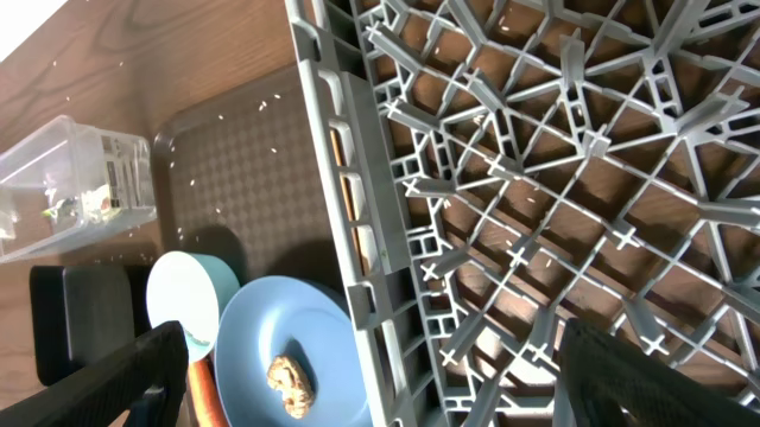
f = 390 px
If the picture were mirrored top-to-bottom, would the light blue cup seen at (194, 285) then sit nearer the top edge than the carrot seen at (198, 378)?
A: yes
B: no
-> B
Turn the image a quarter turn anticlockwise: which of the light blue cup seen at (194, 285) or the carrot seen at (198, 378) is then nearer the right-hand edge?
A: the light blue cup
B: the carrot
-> B
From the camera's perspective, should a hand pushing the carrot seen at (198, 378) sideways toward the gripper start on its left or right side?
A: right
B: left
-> B
